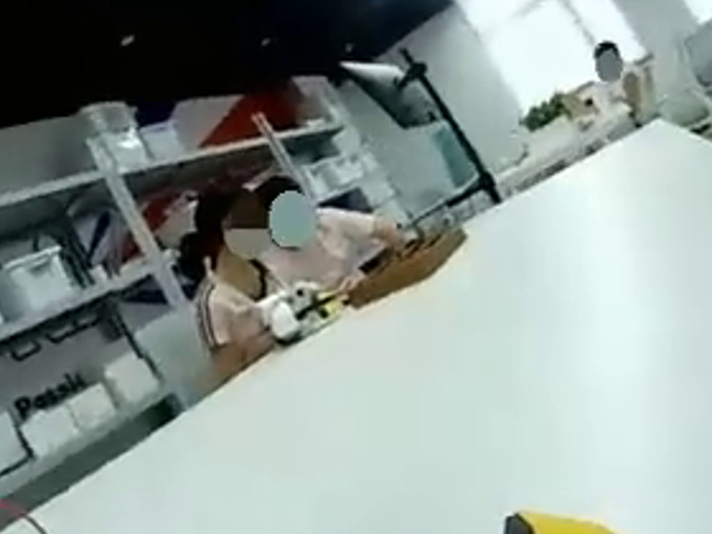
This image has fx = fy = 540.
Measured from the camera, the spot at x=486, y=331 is 66.1cm away.
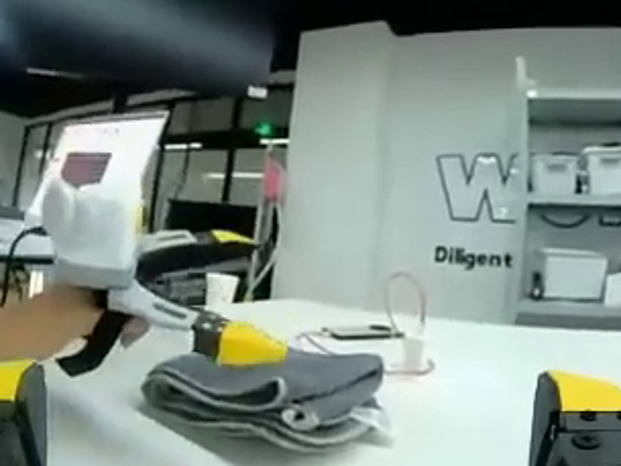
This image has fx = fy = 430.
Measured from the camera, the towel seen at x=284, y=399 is 30.4cm away.
